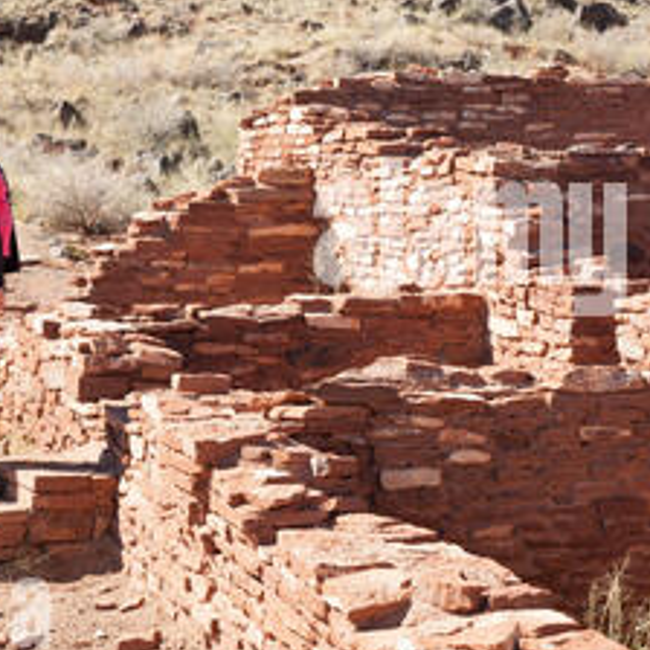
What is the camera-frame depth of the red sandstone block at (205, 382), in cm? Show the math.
Edges: (170, 383), (232, 383)
Real size across the view ≈ 28.5 cm
Size in pixels = 232 - 170 = 62 px
Focal length ≈ 1150 px
Depth = focal length · real size / size in pixels = 1150 · 28.5 / 62 = 528.6 cm
